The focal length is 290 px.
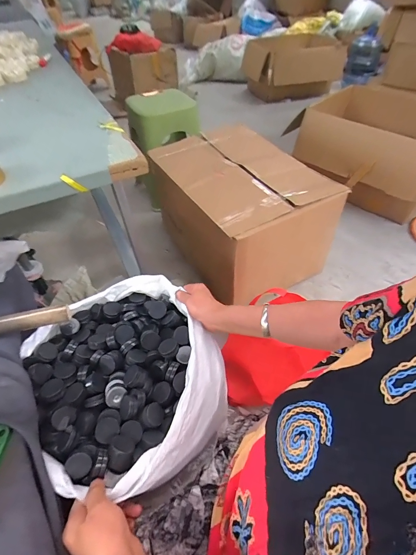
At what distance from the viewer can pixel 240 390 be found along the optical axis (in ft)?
2.758

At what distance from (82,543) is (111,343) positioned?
26.7cm

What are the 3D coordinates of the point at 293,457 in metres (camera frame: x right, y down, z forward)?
(0.077, 0.164, 0.266)

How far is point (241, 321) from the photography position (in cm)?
51.1

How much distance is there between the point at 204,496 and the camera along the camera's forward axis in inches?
15.69

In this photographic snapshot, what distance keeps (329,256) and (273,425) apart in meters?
1.073

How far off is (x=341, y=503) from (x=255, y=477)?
0.127 metres

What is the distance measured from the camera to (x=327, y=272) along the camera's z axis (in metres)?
1.213

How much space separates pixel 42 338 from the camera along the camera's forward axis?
51.6 cm

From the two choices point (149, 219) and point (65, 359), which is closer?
point (65, 359)

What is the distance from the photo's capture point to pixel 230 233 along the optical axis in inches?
32.35

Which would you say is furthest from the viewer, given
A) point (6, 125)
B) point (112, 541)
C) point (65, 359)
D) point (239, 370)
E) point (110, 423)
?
point (239, 370)

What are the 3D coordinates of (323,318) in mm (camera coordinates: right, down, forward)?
(182, 65, 462)

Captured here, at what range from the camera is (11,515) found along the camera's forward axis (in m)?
0.326

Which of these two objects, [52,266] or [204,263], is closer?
[204,263]

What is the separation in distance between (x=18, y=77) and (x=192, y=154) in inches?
22.86

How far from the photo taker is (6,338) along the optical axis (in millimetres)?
470

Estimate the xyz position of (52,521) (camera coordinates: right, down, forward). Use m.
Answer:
(-0.181, 0.282, 0.340)

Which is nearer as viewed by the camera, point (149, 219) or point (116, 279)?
point (116, 279)

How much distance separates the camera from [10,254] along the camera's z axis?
619mm

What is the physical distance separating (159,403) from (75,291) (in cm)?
51.0

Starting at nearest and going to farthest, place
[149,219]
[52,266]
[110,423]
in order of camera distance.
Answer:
1. [110,423]
2. [52,266]
3. [149,219]

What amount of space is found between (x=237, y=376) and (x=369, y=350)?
2.010 feet
